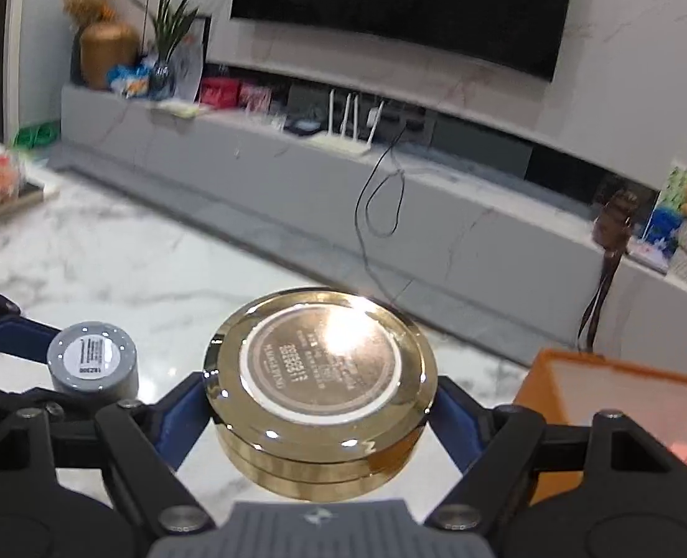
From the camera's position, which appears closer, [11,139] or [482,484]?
[482,484]

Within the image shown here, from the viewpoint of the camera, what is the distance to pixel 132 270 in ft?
1.593

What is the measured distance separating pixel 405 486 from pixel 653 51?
4.776ft

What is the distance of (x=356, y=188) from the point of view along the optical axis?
1.456 m

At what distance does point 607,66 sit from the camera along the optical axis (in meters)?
1.166

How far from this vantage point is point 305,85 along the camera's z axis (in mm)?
1704

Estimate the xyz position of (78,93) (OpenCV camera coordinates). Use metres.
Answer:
(-1.354, -0.959, 1.981)

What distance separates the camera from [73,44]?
6.356ft

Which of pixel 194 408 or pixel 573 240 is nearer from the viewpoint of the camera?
pixel 194 408

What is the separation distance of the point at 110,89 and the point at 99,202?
1744mm

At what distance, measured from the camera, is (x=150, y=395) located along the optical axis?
0.341m

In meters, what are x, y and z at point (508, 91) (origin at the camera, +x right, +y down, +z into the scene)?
(0.539, -0.605, 1.360)

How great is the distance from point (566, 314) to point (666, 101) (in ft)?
2.468

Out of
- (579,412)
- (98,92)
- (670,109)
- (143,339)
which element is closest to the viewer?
(579,412)

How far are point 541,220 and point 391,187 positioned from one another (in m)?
0.467

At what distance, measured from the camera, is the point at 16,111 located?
6.465ft

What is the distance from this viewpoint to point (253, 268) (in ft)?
1.784

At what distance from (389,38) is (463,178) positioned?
521 millimetres

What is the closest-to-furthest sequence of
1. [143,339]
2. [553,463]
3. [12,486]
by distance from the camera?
[12,486] < [553,463] < [143,339]

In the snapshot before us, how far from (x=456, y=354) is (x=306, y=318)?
1.186 ft

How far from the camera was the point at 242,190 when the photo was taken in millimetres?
1680

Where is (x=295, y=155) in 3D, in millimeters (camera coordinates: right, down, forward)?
(-159, -413, 1515)

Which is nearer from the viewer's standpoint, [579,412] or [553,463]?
[553,463]
